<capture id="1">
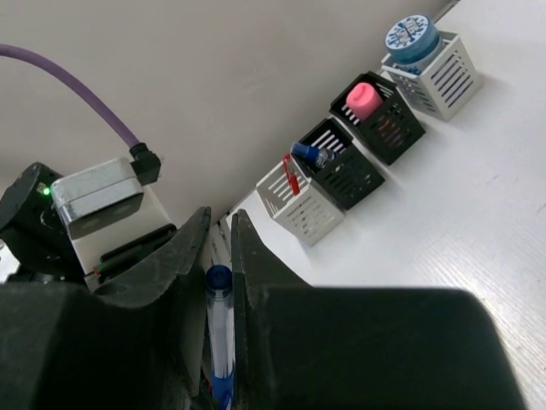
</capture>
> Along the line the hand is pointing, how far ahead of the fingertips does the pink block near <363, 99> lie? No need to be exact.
Roughly 34 centimeters.
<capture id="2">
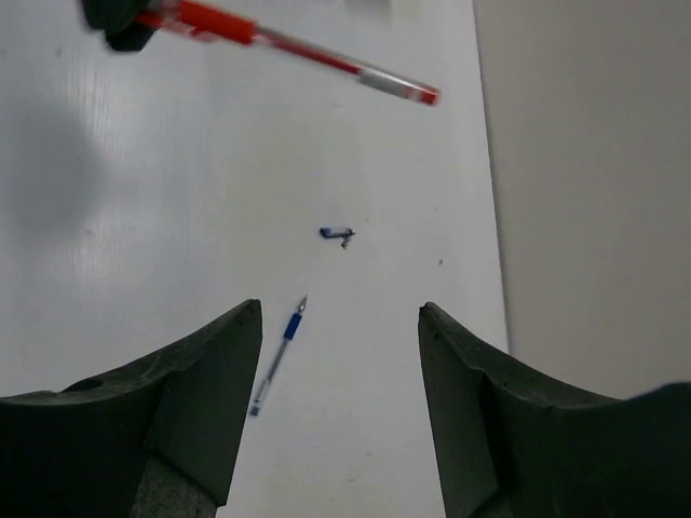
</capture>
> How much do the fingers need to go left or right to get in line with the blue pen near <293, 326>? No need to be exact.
6 centimeters left.
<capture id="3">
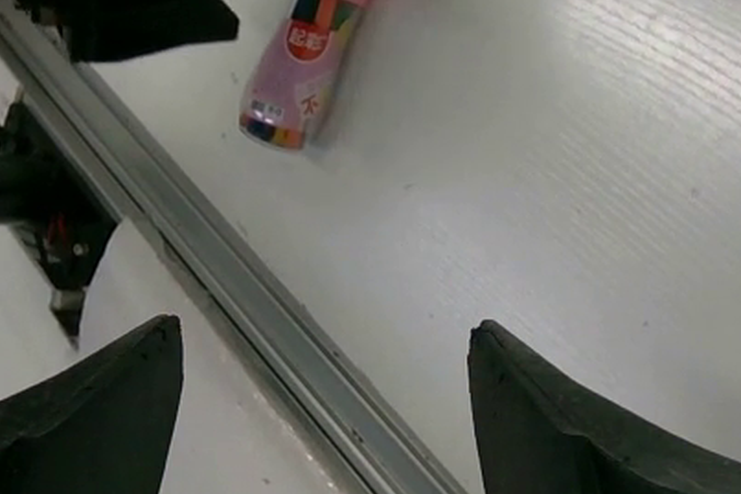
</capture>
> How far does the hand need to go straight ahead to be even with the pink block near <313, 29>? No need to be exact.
Roughly 27 centimeters.
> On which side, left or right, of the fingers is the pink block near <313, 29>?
Left.
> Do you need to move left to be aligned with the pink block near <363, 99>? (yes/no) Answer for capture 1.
No.
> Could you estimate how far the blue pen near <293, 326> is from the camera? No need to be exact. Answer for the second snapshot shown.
Roughly 46 centimeters.
